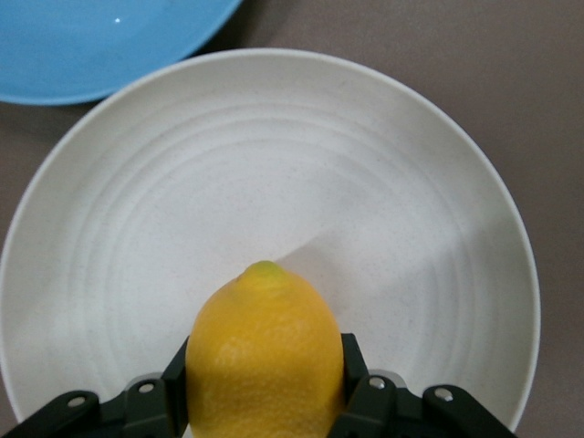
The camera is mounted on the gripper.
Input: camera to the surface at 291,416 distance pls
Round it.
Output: The camera is separated from the surface at 291,416 by 0.11 metres.
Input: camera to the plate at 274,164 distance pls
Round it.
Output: The camera is separated from the plate at 274,164 by 0.16 metres.
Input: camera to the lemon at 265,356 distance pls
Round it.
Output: The camera is separated from the lemon at 265,356 by 0.11 metres.
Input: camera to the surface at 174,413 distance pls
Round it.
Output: The camera is separated from the surface at 174,413 by 0.11 metres.
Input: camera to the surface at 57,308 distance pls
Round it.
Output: The camera is separated from the surface at 57,308 by 0.15 metres.
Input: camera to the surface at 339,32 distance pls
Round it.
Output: The camera is separated from the surface at 339,32 by 0.17 metres.
